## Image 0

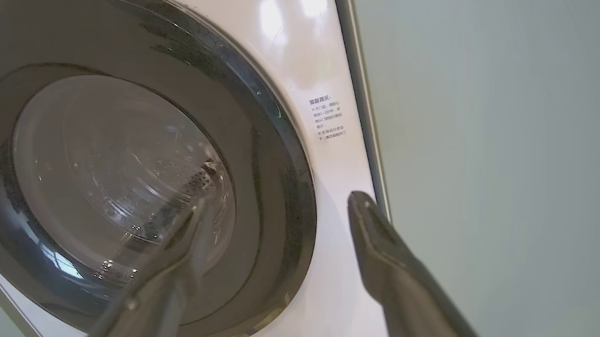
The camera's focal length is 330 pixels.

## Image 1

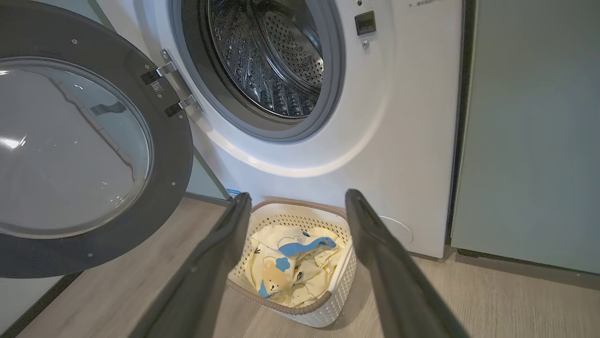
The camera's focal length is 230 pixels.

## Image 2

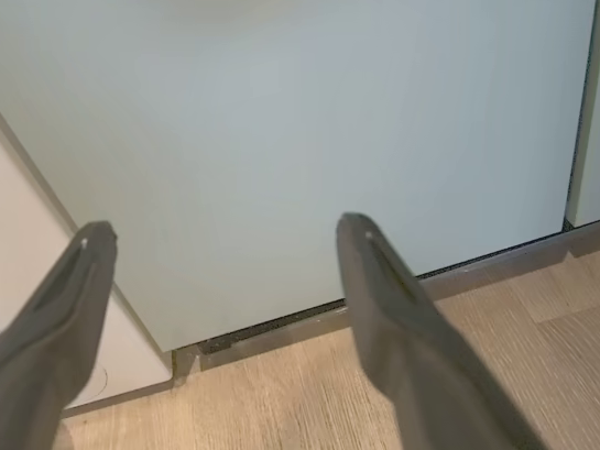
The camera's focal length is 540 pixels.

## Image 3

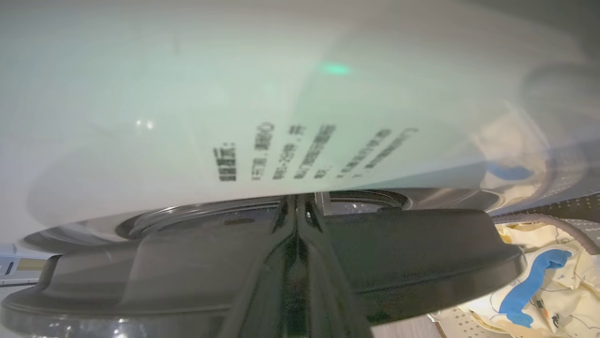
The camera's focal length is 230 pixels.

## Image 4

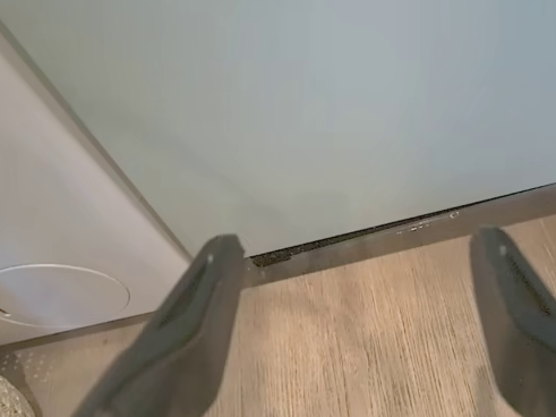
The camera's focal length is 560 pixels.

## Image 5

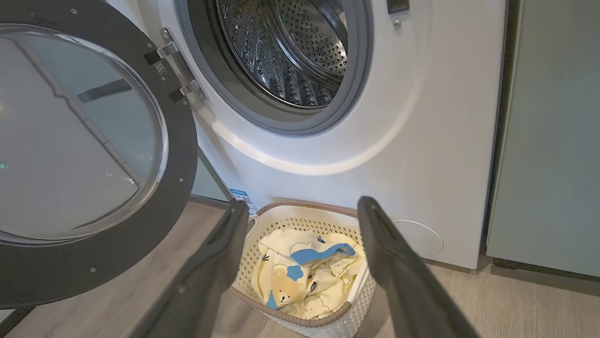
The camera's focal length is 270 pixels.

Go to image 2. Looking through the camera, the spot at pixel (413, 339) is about 3.3 inches away.
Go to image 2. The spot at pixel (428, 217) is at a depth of 19.8 inches.
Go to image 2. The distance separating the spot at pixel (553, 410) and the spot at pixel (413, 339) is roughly 20.7 inches.
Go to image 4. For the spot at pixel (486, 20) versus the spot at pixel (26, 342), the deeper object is the spot at pixel (26, 342).
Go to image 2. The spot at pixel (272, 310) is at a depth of 21.3 inches.
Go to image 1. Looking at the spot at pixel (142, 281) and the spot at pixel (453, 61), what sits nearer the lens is the spot at pixel (453, 61).
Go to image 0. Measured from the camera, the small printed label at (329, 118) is 13.3 inches away.
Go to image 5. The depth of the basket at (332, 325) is 14.4 inches.
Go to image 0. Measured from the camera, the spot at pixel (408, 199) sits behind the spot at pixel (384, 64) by 2.5 inches.
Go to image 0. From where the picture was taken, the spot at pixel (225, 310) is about 16.6 inches away.
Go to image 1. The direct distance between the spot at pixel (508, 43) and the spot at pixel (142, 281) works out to 40.2 inches.
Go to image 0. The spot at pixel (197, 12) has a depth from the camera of 11.8 inches.
